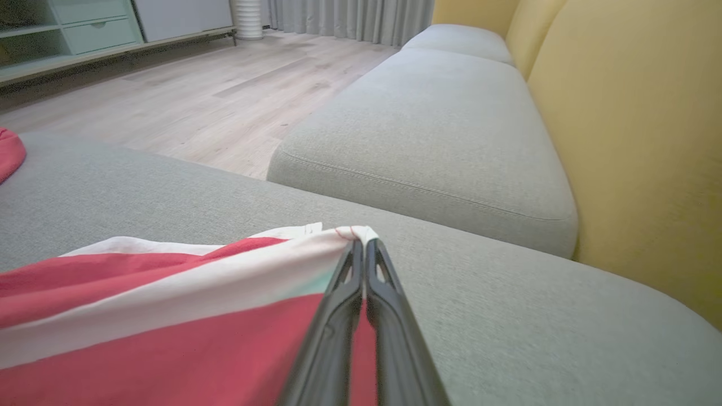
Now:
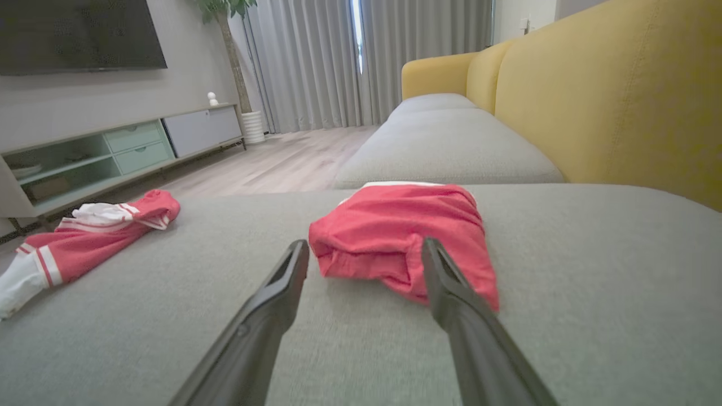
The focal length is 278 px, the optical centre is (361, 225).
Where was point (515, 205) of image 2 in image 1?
[476, 344]
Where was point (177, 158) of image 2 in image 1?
[146, 42]
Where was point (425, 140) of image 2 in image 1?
[419, 110]
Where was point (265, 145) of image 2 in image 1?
[261, 43]
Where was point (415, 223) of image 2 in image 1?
out of view
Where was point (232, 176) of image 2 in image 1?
[207, 79]
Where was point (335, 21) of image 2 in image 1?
out of view
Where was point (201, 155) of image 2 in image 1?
[182, 41]
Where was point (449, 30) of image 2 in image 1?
out of view
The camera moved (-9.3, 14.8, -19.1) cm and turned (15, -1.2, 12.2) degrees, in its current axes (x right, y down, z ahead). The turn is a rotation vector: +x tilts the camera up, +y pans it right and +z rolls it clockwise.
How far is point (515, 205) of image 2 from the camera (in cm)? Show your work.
Match in image 1: (476, 344)
Lens distortion: small
Without the rotation = (476, 344) rotated by (-15, 1.2, -12.2) degrees = (536, 410)
Shift in y = 410 − 205 = 205 px
Pixels from centre = 410 − 225 = 185 px
Depth = (focal length × move down − pixels from centre × move ahead) ÷ shift = (278 × 14.8 − 185 × (-19.1)) ÷ 205 = (4114.4 − (-3533.5)) ÷ 205 = 7647.9 ÷ 205 = 37.3 cm
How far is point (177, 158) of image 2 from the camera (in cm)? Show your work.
Match in image 1: (146, 42)
Lens distortion: too large to triangulate
Estimated depth ≈ 225.5 cm
